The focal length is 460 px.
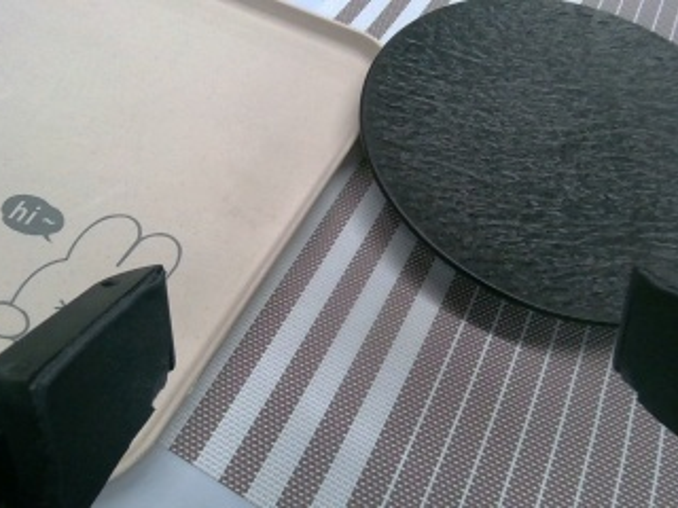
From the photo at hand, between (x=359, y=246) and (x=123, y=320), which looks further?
(x=359, y=246)

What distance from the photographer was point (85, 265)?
211 millimetres

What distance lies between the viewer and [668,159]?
0.782 feet

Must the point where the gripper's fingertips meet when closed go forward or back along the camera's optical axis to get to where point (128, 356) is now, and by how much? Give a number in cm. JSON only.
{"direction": "back", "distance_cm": 3.5}

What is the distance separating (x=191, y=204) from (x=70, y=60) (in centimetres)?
12.8

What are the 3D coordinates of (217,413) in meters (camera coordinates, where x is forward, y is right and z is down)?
(0.182, -0.048, 0.063)

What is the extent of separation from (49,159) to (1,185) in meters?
0.03

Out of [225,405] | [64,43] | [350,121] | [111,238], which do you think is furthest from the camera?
[64,43]

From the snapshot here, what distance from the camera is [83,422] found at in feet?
0.22

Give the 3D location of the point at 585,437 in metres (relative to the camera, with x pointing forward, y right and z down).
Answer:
(0.184, 0.100, 0.075)

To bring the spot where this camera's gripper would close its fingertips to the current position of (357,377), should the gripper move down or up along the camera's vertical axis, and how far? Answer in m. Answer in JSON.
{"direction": "down", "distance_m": 0.045}

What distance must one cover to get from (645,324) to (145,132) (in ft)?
0.79

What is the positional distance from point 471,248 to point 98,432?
16.4 centimetres

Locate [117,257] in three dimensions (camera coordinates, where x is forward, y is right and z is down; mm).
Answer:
(213, -102, 1)

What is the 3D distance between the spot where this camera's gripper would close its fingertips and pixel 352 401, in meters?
0.09

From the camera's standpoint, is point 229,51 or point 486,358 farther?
point 229,51

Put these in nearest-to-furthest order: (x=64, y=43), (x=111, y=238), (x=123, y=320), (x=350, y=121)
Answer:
1. (x=123, y=320)
2. (x=111, y=238)
3. (x=350, y=121)
4. (x=64, y=43)

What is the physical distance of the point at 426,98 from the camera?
245mm

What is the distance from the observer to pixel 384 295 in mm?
209

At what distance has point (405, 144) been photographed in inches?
8.98

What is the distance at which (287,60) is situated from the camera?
0.27 metres

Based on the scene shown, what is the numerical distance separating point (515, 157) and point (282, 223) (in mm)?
124

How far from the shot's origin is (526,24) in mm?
272

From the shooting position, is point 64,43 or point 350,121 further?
point 64,43

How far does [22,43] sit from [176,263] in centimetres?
18.2

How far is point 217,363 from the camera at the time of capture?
19.1cm

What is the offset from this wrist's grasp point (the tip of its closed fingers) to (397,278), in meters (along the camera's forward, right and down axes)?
(0.101, 0.016, 0.005)
